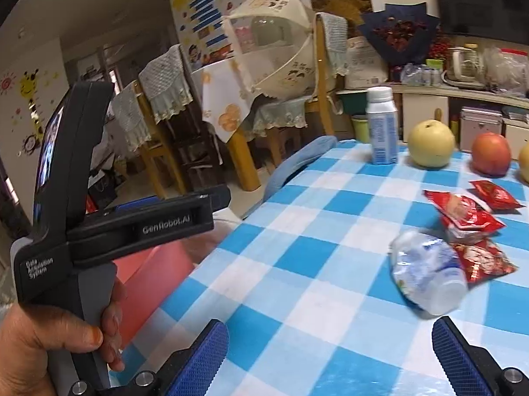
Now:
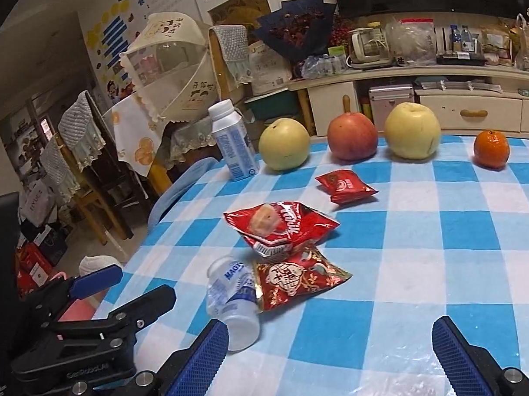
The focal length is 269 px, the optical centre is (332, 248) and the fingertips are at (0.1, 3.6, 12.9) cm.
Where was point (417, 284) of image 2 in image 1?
out of view
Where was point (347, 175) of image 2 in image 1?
[497, 186]
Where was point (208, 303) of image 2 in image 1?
[396, 270]
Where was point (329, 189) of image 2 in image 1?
[482, 194]
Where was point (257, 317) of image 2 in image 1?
[466, 286]
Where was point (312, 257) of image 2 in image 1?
[494, 246]
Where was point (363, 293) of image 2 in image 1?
out of view
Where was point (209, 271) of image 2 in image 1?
[397, 240]
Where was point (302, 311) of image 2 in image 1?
[487, 289]
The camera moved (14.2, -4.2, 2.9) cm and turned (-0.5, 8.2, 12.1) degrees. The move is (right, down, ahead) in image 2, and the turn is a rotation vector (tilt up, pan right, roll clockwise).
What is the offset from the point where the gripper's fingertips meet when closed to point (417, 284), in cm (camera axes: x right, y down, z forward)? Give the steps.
Match in image 1: out of view, so can't triangulate
Depth by eye ≈ 20.5 cm
Right of the camera ≈ 6.8 cm
Down from the camera ≈ 2.8 cm
From the fingertips = (right, down, depth) - fingertips = (6.8, 2.8, 20.5) - (0.1, 3.6, 12.9) = (6.7, -0.8, 7.6) cm
Between the fingers? no
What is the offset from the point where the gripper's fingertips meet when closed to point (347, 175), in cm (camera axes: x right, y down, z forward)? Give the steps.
Match in image 1: (497, 186)
Lens distortion: too large to triangulate
Depth by eye ≈ 30.9 cm
Right of the camera ≈ 1.8 cm
Down from the camera ≈ -8.7 cm
From the fingertips = (right, down, depth) - fingertips = (1.8, -8.7, 30.9) - (0.1, 3.6, 12.9) = (1.7, -12.3, 18.0) cm
Between the fingers? no
